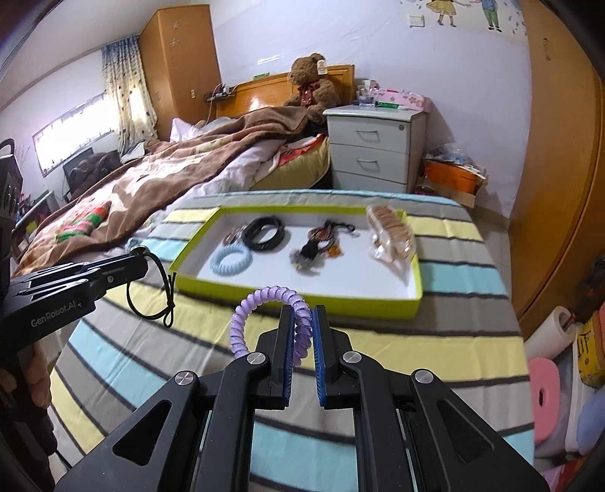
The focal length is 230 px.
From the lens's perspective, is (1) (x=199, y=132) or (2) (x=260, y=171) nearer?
(2) (x=260, y=171)

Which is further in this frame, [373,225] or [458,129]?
[458,129]

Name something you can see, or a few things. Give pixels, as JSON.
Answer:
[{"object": "purple spiral hair tie", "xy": [261, 299]}]

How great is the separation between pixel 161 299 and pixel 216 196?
0.280 meters

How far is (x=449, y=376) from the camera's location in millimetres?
149

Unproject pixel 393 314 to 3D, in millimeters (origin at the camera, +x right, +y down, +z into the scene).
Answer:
(85, 55, 197)

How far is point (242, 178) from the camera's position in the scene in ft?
2.421

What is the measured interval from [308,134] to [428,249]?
1.016 metres

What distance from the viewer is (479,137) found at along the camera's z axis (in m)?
0.856

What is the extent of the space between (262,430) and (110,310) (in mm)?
276

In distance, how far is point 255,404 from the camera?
0.212ft

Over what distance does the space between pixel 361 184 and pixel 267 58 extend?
1.361 metres

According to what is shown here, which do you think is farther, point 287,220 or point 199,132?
point 199,132

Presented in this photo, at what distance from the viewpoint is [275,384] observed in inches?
2.70

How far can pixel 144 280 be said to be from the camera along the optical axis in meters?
0.289

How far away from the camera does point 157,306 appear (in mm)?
248

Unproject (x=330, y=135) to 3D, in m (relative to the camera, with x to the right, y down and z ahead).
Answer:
(0.138, -0.549, 0.971)

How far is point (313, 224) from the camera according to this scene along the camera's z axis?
0.329 meters
